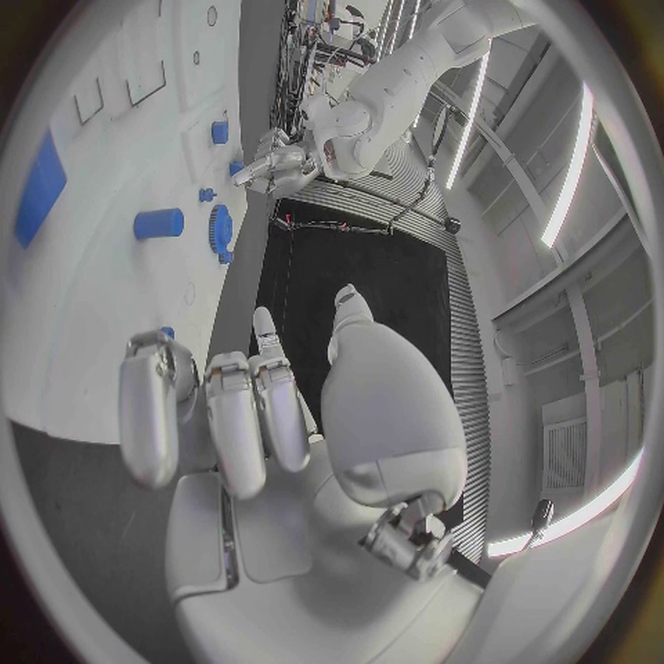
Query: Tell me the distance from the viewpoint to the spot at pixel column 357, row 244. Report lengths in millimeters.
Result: 1108
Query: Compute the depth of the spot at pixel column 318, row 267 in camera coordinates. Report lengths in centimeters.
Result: 100.6
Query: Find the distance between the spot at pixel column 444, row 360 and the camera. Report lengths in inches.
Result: 43.8
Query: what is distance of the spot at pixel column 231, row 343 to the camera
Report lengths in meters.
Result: 0.387
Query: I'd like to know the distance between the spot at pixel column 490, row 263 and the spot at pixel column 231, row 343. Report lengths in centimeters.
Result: 286.0
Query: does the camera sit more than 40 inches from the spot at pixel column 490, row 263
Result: Yes
